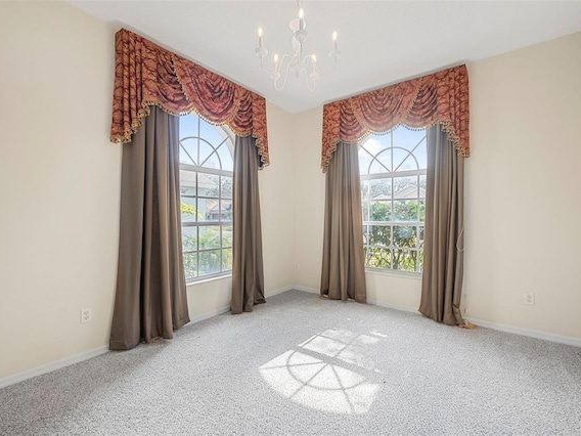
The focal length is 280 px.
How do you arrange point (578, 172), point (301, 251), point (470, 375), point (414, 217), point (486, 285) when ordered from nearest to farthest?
1. point (470, 375)
2. point (578, 172)
3. point (486, 285)
4. point (414, 217)
5. point (301, 251)

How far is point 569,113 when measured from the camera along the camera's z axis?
2419mm

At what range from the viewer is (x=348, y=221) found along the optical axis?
3739 millimetres

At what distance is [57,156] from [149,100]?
0.84 m

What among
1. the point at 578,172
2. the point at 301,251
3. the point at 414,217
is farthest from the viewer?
the point at 301,251

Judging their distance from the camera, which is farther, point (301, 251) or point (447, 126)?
point (301, 251)

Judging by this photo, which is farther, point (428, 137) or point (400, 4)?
point (428, 137)

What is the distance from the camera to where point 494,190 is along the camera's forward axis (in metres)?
2.78

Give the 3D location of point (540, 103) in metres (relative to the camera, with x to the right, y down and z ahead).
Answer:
(2.34, -1.07, 2.54)

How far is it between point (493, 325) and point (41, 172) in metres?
4.16

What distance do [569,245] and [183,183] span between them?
12.4 ft

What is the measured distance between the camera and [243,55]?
9.37 feet

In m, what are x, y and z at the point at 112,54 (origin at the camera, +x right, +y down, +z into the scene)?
(-1.52, -1.40, 2.46)

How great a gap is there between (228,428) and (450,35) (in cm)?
340

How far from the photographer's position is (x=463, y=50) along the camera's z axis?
2689mm

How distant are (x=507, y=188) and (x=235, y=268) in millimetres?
3035

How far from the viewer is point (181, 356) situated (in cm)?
232

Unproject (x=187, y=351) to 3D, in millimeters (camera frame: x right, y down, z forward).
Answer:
(-865, 1130, 2404)

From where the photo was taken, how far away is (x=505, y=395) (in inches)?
68.0

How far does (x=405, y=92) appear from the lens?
3.22 metres

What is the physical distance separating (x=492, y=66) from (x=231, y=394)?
12.3 ft

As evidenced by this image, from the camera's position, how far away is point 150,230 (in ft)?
8.42

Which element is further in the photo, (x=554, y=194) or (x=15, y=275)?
(x=554, y=194)
